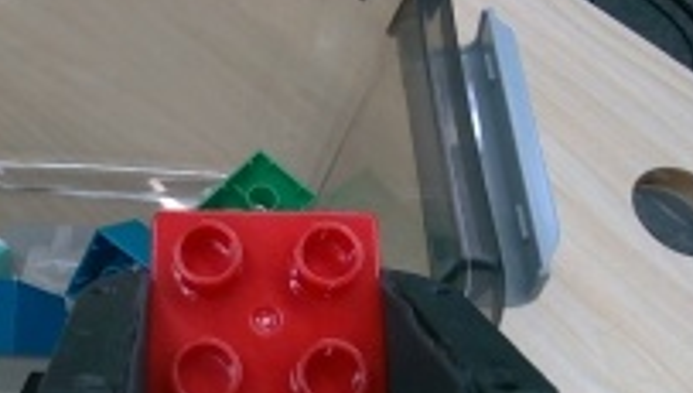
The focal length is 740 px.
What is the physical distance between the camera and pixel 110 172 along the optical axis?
320mm

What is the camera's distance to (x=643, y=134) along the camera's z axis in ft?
1.34

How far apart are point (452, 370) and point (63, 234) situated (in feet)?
0.83

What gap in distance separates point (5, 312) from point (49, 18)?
0.11 m

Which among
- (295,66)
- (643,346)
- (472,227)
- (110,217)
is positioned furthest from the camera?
(643,346)

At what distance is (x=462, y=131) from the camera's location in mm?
206

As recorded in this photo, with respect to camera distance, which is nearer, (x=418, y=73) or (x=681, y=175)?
(x=418, y=73)

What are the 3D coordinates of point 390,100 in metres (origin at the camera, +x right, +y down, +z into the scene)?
(0.012, -0.029, 0.239)

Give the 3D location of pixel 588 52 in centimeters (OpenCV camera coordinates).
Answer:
(12.4, -7.4, 43.4)

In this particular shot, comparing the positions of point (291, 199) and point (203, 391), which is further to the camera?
point (291, 199)

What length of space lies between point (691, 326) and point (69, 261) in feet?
0.88

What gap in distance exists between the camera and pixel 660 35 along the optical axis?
153.3 cm

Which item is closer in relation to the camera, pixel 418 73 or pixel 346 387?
pixel 346 387

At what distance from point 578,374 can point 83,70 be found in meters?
0.24

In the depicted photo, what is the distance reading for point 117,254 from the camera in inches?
10.47

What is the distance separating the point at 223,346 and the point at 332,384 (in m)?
0.02

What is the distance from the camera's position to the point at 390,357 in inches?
3.87

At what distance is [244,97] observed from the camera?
30.1 centimetres

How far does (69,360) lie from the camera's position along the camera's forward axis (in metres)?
0.07

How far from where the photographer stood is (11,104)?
293 millimetres

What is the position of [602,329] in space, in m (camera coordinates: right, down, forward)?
(0.107, 0.058, 0.339)

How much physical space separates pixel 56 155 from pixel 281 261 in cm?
24.2

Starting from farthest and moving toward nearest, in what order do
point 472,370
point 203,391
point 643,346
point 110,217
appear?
point 643,346 > point 110,217 > point 203,391 > point 472,370
